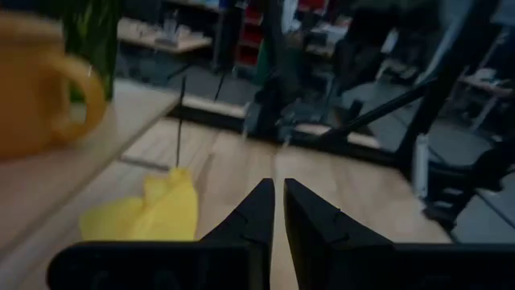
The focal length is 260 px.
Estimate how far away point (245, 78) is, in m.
3.76
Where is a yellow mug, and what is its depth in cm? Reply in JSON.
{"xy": [38, 127], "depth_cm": 20.9}
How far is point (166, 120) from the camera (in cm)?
66.1
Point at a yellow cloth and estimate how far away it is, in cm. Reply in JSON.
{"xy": [154, 217], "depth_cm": 33.0}
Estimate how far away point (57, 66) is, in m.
0.20
